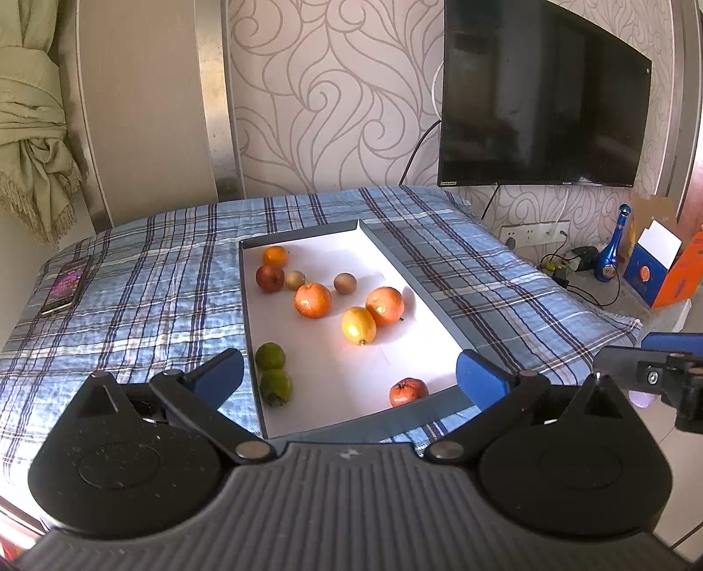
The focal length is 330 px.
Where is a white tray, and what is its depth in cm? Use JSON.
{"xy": [342, 381], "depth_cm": 28.2}
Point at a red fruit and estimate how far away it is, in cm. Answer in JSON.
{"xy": [408, 389], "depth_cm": 23.4}
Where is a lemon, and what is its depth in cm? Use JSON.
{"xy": [274, 385], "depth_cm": 25.4}
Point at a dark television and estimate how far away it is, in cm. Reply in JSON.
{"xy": [545, 99], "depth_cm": 67.2}
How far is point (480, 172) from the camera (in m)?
0.76
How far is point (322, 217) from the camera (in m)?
0.58
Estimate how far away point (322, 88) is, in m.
0.65
